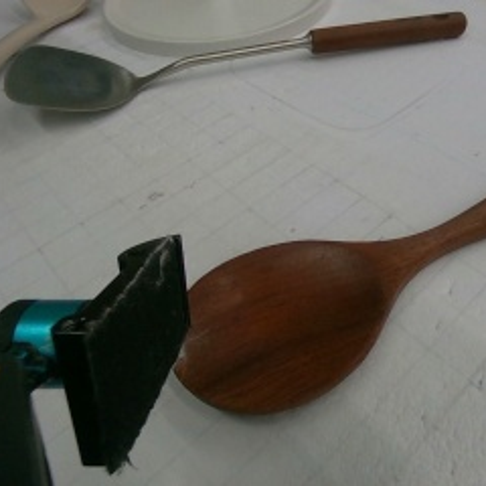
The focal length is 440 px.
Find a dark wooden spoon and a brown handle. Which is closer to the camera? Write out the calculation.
Dark wooden spoon: pixel (290, 306), depth: about 18.6 cm
Brown handle: pixel (442, 25), depth: about 33.3 cm
Comparison: 18.6 < 33.3
Answer: dark wooden spoon
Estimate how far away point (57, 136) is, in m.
0.290
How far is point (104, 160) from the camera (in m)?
0.271
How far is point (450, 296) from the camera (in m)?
0.196
